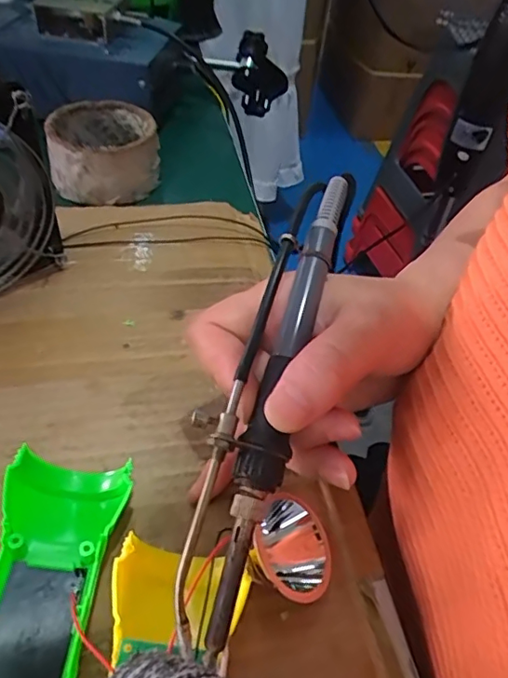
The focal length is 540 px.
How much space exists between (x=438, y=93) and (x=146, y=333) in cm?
107.0

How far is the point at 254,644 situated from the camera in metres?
0.224

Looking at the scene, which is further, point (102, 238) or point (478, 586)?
point (102, 238)

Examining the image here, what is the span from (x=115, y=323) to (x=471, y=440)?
0.715ft

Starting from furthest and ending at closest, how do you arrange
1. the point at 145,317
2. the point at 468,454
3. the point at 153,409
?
the point at 145,317 > the point at 153,409 > the point at 468,454

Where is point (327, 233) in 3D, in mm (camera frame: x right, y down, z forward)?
(33, -48, 246)

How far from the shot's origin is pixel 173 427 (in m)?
0.291

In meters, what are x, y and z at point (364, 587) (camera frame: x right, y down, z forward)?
(0.049, 0.110, 0.242)

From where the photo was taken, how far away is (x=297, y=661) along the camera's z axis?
0.722ft

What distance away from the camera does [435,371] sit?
23.9 centimetres

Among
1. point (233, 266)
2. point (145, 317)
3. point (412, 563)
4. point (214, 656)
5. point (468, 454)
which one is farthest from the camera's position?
point (233, 266)

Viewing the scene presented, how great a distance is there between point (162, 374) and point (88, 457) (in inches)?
2.51

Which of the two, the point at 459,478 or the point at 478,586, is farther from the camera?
the point at 459,478

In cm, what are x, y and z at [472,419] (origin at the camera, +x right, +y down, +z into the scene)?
(8.8, 3.2, 21.9)

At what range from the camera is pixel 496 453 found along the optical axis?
0.208 m

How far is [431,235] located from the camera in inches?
33.08

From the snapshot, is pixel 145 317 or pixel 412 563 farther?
pixel 145 317

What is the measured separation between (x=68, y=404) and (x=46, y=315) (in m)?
0.073

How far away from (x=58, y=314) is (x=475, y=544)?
26.6 centimetres

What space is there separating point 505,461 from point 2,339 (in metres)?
0.278

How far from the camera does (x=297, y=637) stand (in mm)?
227

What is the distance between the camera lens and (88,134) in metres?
0.468

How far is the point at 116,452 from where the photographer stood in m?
0.279
